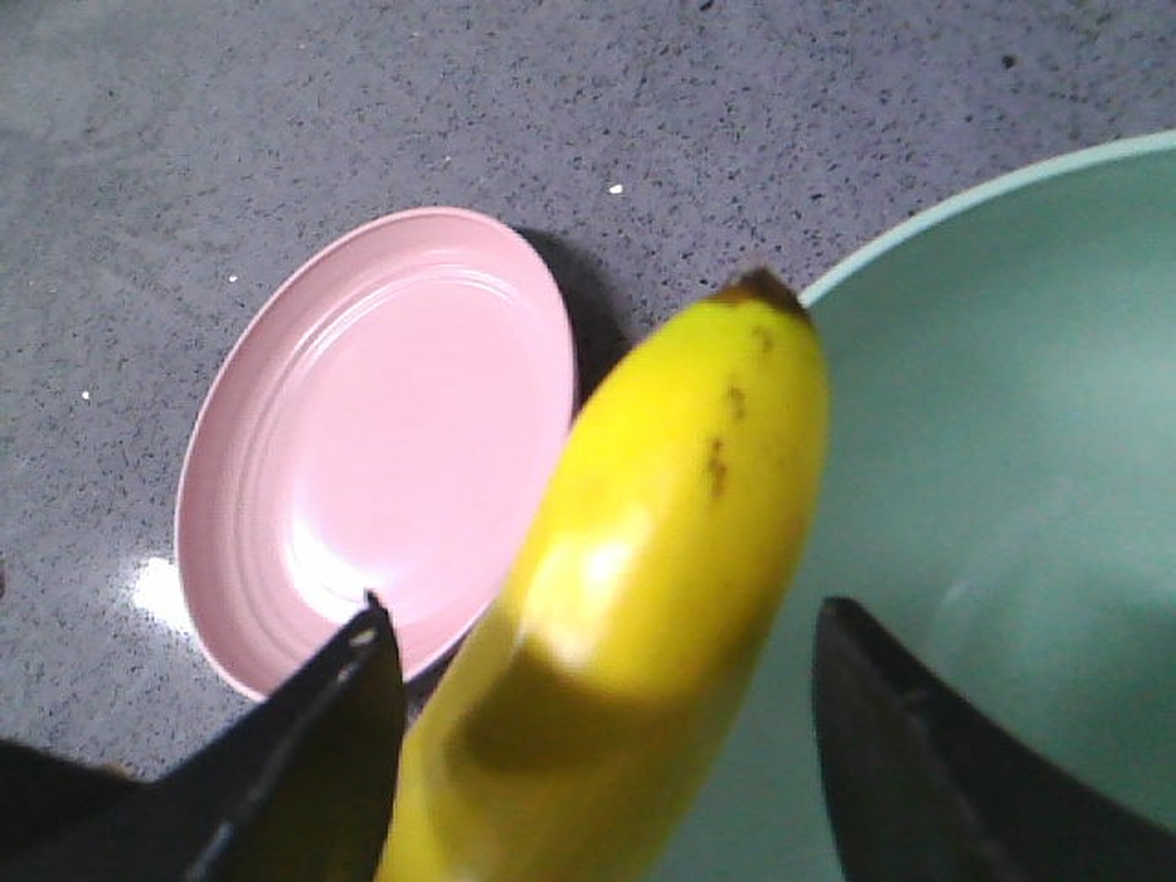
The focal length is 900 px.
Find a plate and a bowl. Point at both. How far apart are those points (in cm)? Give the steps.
Plate: at (388, 443), depth ≈ 36.2 cm
Bowl: at (993, 462), depth ≈ 21.4 cm
Gap in the image plane ≈ 17.8 cm
Depth gap = 36.2 − 21.4 = 14.8 cm
Total distance = √(gap in the image plane² + depth gap²) = √(17.8² + 14.8²) = 23.1 cm
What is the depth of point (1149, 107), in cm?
26.1
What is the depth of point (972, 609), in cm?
22.0
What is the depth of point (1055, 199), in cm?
17.2
